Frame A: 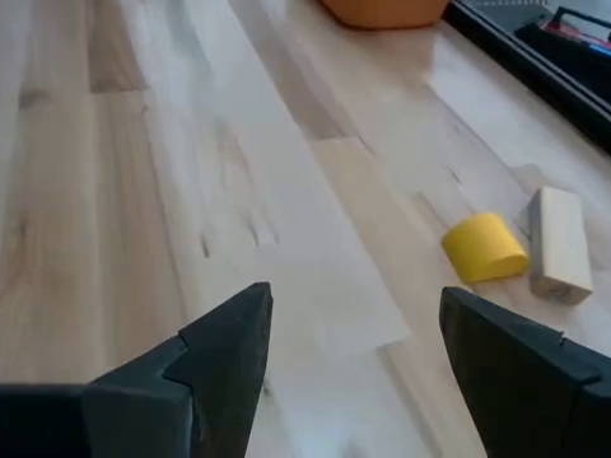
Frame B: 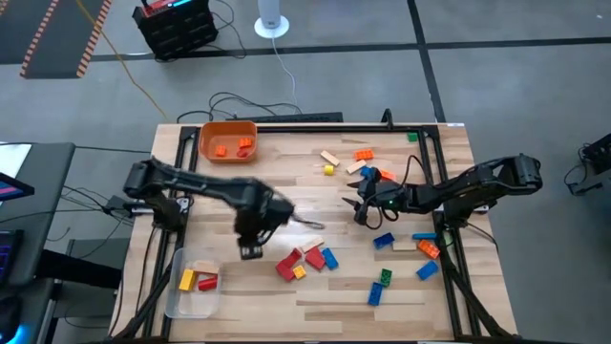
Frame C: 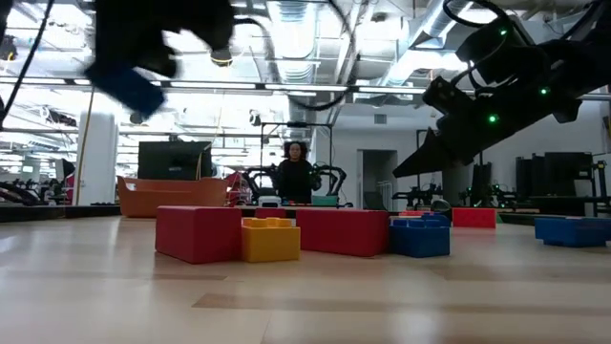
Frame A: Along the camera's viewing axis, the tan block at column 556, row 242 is 8.8 inches out.
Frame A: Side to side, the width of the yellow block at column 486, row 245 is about 1.4 inches.
